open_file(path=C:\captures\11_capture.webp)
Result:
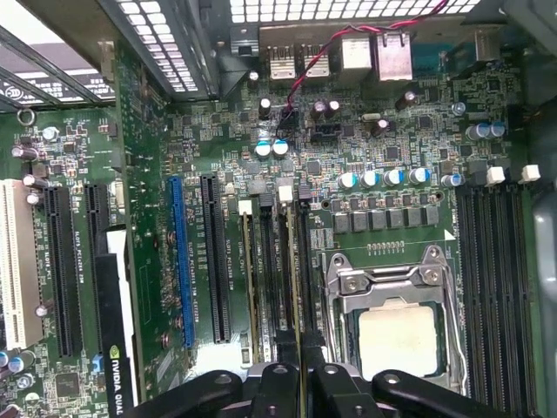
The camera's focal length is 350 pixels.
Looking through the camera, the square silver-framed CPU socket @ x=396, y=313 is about 19.1 cm away.
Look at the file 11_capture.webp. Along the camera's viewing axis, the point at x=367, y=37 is 16.8 cm out.
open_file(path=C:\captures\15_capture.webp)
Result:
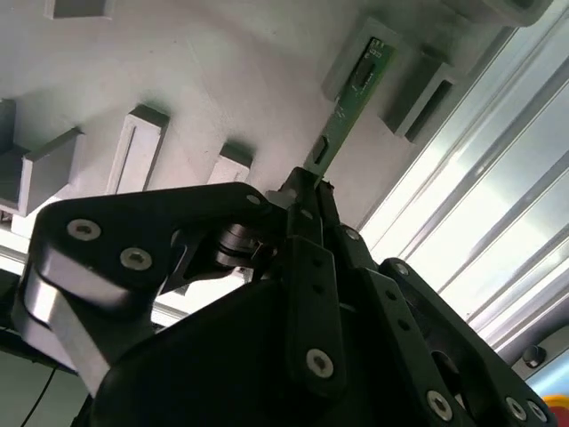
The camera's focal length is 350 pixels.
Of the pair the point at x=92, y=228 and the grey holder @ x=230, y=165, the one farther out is the grey holder @ x=230, y=165.
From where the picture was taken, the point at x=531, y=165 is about 20.0 cm away.
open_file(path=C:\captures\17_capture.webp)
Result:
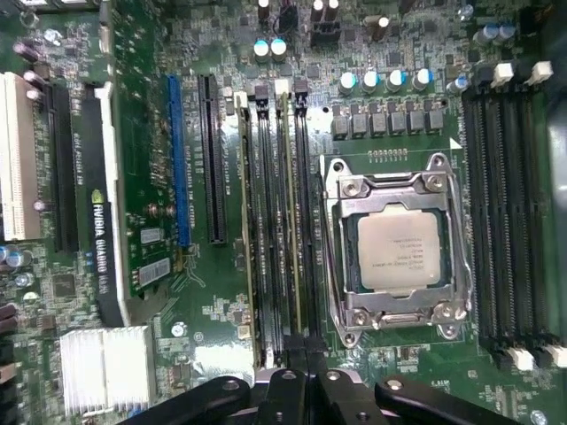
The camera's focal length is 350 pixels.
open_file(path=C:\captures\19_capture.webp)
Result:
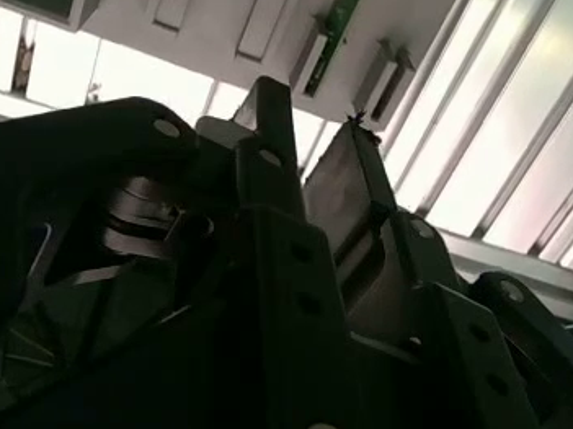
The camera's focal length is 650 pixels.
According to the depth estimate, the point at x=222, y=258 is 9.7 cm from the camera.
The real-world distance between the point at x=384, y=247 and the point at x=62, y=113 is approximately 6.2 cm.
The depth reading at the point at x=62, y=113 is 9.8 cm.
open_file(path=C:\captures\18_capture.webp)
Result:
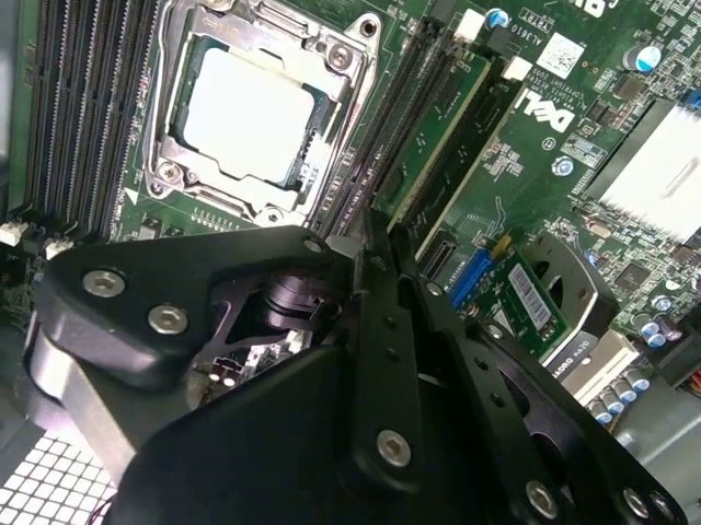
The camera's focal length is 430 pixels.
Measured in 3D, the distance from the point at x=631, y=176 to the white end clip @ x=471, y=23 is 8.8 cm.
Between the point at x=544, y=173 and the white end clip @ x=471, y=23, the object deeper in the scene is the point at x=544, y=173.
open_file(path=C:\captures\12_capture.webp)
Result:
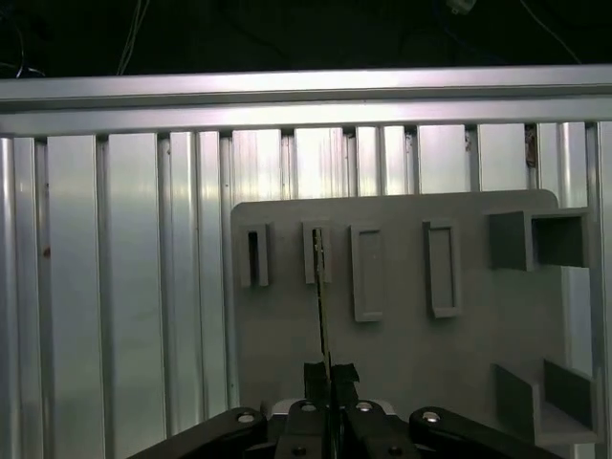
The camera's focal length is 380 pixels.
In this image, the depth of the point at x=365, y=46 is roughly 106.2 cm.
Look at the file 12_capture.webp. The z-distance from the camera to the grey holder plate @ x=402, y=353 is 23.6 cm.
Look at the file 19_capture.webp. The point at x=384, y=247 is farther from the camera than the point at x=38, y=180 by 3.8 cm.
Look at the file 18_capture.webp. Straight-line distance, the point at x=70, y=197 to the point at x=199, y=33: 9.8 cm.
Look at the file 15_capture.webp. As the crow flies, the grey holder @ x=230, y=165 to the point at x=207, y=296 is 11.6 cm.
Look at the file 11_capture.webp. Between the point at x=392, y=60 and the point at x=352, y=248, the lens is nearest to the point at x=392, y=60.
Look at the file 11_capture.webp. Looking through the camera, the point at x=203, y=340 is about 19.2 cm away.
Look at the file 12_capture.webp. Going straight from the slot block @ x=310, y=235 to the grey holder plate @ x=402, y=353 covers 9.4 cm.
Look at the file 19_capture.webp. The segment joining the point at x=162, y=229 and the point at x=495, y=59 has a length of 27.5 cm.
